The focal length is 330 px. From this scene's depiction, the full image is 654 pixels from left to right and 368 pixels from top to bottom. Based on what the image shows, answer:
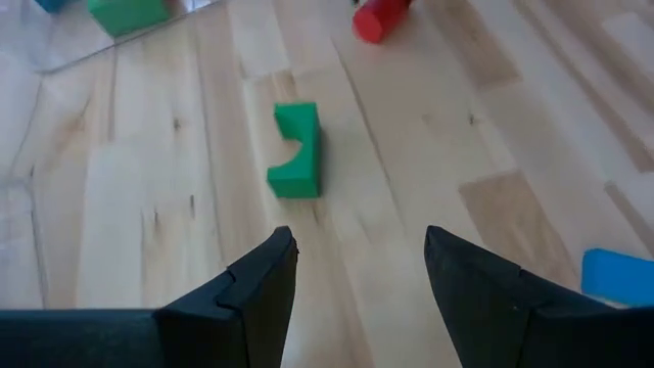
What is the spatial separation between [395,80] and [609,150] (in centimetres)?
15.9

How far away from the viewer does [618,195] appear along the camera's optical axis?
21.2 centimetres

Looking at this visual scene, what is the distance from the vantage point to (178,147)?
0.26 metres

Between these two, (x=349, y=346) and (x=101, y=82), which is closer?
(x=349, y=346)

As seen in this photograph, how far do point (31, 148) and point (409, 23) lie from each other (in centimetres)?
34.2

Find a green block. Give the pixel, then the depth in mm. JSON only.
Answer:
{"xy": [309, 153], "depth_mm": 213}

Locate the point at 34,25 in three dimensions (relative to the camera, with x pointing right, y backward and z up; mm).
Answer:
(-311, -345, 171)

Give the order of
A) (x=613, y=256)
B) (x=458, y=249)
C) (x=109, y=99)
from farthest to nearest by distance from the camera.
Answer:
1. (x=109, y=99)
2. (x=613, y=256)
3. (x=458, y=249)

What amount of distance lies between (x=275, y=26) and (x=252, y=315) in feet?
1.01

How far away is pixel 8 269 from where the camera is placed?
22.6 cm

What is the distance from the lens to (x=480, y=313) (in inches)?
2.92

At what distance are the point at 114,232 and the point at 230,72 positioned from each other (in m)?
0.16

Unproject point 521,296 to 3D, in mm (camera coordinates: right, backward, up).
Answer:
(36, -62, -21)

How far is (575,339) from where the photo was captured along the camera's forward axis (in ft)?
0.16

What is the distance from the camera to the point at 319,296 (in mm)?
201

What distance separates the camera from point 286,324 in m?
0.09

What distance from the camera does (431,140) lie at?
24.2cm

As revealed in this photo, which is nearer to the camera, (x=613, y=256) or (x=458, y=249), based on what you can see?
(x=458, y=249)
